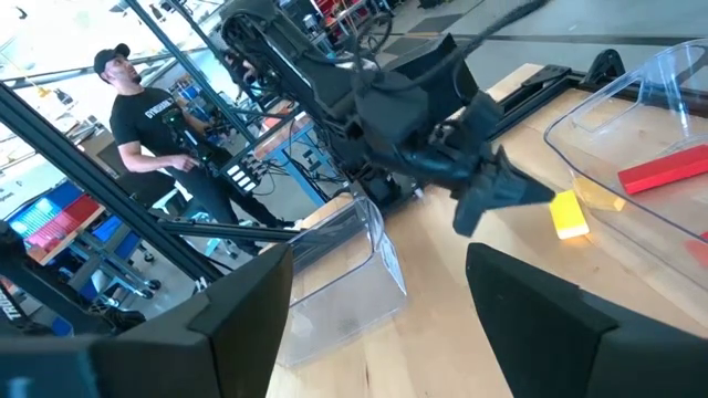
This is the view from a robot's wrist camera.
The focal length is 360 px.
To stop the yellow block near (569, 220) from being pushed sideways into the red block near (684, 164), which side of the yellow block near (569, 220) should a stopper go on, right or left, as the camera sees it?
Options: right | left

right

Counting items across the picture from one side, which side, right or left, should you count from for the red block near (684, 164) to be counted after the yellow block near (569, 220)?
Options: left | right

left

